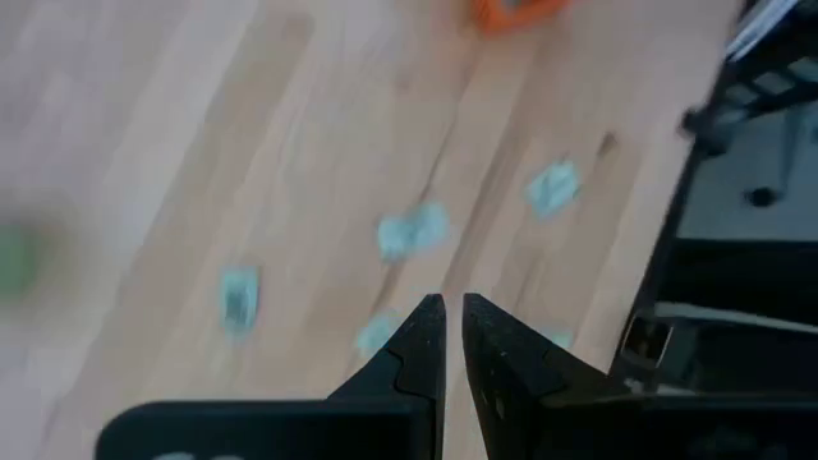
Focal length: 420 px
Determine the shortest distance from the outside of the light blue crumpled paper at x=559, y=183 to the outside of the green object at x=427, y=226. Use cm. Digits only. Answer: 7.8
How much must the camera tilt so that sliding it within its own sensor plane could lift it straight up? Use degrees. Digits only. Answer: 79
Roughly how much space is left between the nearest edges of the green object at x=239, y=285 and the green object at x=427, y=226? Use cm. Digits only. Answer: 10.1
